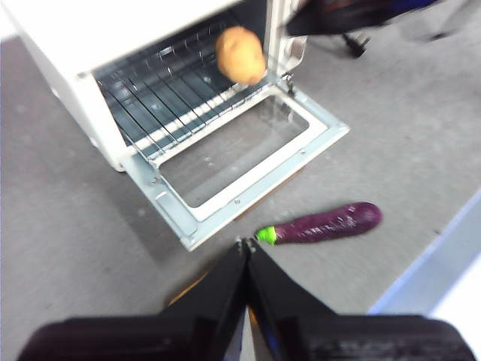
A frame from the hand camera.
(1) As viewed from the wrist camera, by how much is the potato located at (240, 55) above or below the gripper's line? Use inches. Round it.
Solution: 3 in up.
